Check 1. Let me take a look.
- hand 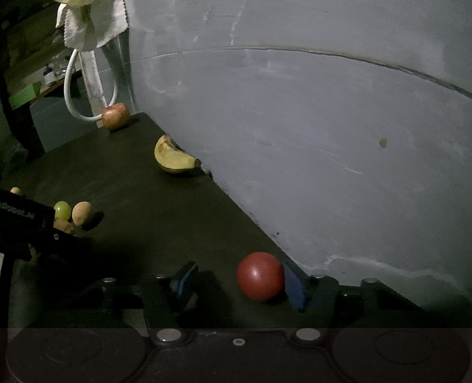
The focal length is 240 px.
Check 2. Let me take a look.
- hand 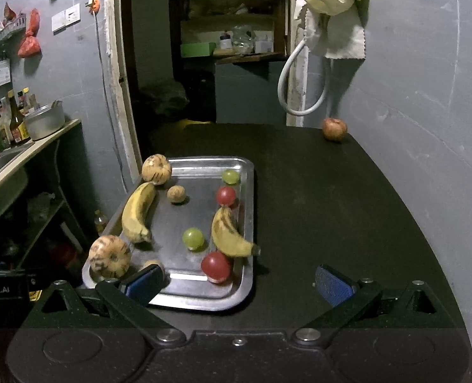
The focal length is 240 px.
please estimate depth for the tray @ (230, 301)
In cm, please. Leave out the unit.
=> 21.2
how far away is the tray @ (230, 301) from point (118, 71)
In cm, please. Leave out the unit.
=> 98.9
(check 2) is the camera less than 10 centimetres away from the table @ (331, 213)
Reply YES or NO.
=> NO
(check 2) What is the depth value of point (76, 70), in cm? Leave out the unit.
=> 77.0
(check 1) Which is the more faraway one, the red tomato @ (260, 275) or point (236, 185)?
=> point (236, 185)
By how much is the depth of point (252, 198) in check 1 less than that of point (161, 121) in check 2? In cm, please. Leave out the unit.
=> 155.6
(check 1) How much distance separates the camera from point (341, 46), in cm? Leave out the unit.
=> 8.0
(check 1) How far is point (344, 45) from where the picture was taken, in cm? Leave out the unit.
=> 7.8
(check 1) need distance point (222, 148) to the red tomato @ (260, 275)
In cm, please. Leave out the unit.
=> 13.5
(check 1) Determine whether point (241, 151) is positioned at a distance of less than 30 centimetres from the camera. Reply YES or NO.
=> YES
